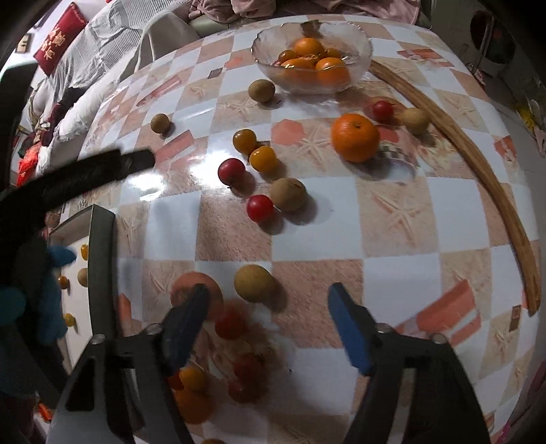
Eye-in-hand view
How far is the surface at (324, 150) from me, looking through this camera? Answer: About 0.160m.
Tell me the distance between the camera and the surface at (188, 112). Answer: About 0.214m.
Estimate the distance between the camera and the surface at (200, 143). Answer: About 0.195m.
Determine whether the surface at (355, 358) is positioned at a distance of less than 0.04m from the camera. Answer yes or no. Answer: No.
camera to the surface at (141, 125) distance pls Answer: About 0.241m.
